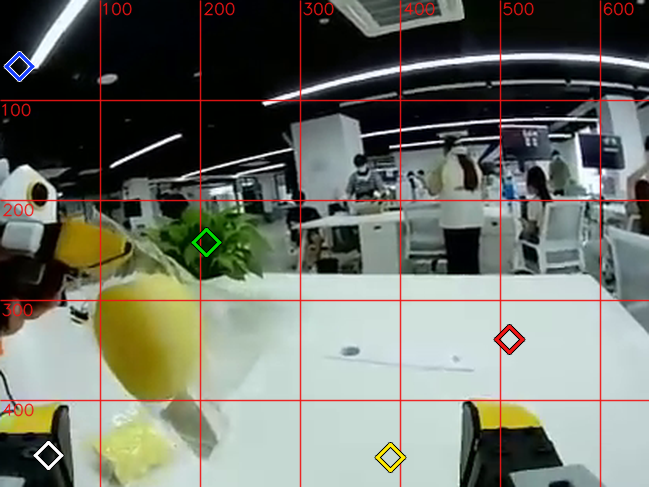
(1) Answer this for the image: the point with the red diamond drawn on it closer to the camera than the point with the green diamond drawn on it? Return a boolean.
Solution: True
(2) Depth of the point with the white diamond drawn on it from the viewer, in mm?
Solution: 52 millimetres
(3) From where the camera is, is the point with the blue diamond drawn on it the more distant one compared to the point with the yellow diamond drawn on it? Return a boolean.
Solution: True
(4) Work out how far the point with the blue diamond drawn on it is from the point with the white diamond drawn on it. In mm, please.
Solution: 3596 millimetres
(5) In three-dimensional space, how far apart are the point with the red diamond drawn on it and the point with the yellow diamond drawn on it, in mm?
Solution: 396 millimetres
